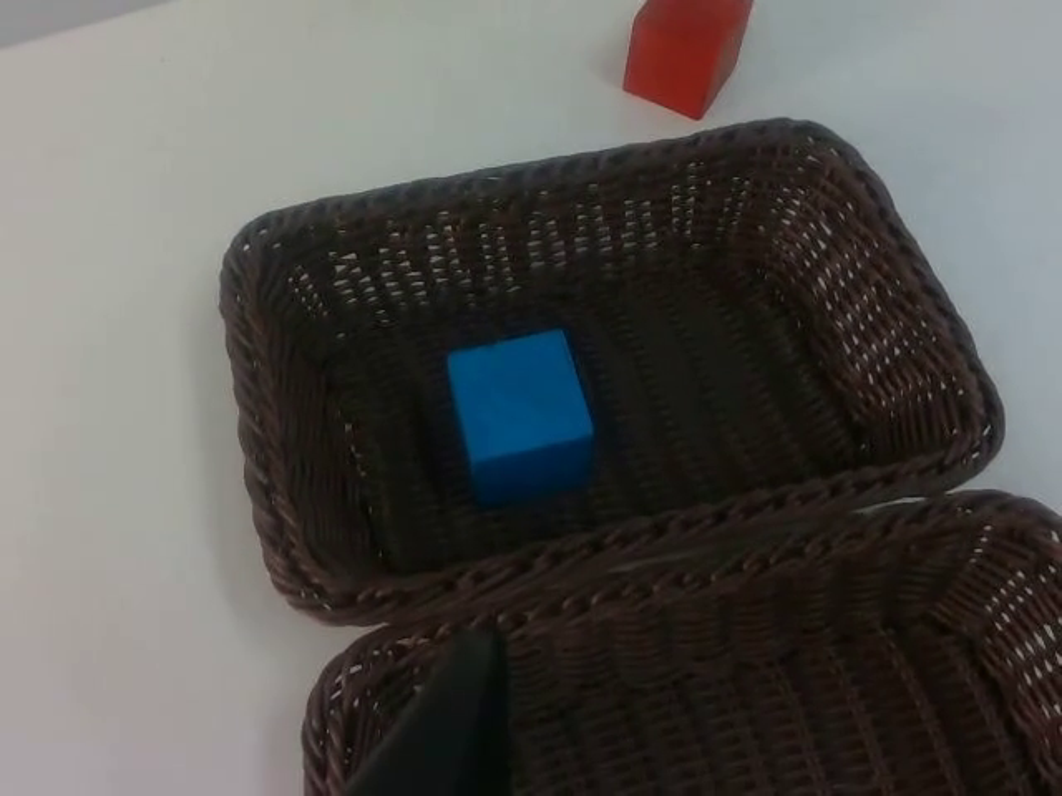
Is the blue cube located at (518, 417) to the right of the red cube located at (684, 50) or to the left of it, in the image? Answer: left
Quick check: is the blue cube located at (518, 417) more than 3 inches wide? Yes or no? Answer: no
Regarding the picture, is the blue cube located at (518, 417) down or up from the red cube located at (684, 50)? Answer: down
